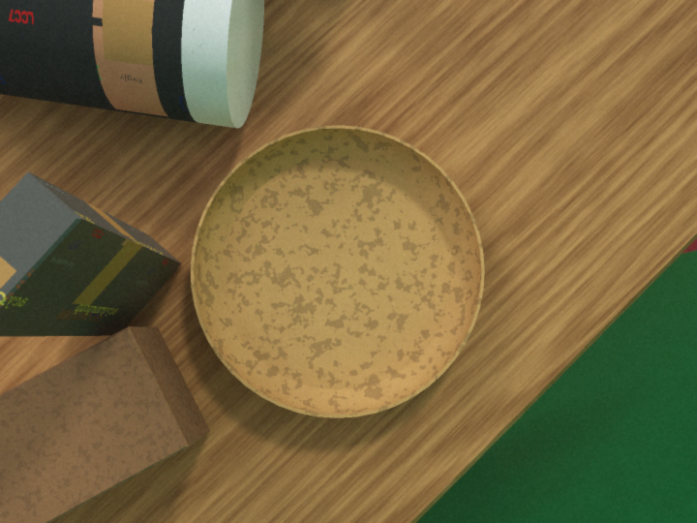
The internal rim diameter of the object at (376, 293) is 11.0 cm.
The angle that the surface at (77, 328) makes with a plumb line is 0°.
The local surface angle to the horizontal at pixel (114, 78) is 60°.
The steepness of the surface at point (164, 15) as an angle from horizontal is 20°.
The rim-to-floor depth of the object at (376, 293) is 1.5 cm.
